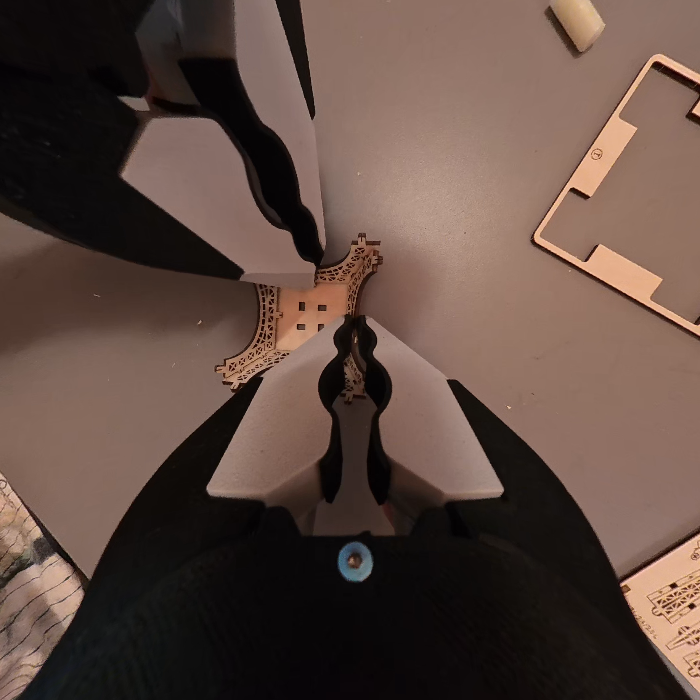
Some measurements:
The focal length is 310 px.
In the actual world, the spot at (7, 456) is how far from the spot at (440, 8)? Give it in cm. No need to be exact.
~35 centimetres.
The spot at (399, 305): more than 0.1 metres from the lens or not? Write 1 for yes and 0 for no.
1
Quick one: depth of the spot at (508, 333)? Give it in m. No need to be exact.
~0.15 metres.
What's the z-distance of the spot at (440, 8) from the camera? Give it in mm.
~140 millimetres.
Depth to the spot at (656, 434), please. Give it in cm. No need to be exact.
~15 centimetres.
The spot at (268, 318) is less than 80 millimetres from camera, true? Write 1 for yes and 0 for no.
0
